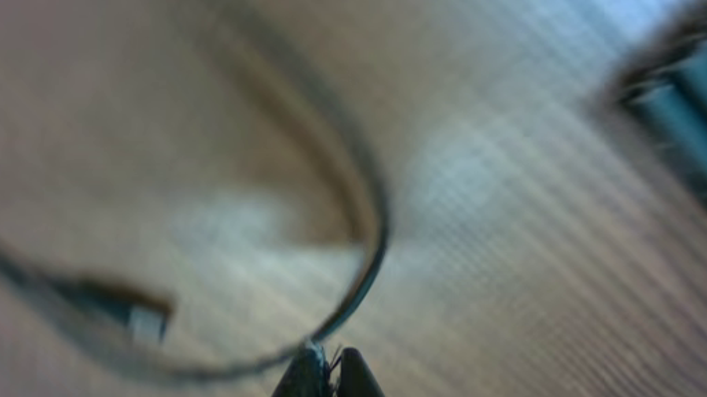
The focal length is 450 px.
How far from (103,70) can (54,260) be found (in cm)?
7.9

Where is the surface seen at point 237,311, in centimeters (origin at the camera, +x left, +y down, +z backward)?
(4.7, 4.6, -17.9)

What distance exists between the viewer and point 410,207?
16.8 centimetres

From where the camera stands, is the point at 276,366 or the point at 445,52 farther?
the point at 276,366

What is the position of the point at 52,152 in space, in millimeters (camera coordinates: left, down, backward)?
(112, -17, -161)

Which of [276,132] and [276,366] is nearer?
[276,132]

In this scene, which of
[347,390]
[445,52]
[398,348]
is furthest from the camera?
[398,348]

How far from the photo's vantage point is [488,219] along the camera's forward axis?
0.170 m

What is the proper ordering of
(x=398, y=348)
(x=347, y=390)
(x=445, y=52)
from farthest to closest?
(x=398, y=348), (x=445, y=52), (x=347, y=390)

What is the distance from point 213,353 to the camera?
7.25 inches

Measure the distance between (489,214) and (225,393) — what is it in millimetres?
134

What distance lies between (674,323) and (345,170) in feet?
0.486

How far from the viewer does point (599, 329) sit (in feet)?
0.601

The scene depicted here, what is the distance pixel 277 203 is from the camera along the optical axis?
0.167m

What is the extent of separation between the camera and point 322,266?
0.174 m

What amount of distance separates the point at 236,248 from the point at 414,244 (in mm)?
69

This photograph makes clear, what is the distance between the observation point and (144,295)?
0.176 metres

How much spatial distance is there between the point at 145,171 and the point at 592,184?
0.545 feet

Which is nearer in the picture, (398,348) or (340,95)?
(340,95)

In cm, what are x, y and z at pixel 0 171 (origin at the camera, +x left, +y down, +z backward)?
(13.4, -1.0, -16.2)

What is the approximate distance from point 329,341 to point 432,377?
0.047 meters

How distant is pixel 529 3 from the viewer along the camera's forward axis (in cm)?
15.1

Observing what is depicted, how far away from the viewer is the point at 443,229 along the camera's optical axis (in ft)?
0.560
